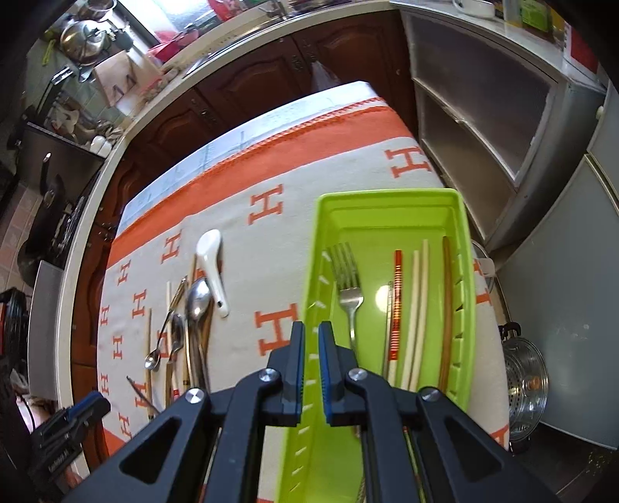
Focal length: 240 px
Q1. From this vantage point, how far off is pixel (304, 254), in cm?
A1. 23.1 cm from the camera.

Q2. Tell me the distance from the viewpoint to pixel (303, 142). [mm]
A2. The camera is 294 mm from pixel (303, 142).

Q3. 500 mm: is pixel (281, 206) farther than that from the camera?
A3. no

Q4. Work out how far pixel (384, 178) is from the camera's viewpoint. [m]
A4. Pixel (384, 178) sits about 0.229 m away.

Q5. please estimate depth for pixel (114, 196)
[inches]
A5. It's roughly 22.2 in from the lens.

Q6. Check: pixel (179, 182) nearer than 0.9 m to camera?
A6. yes

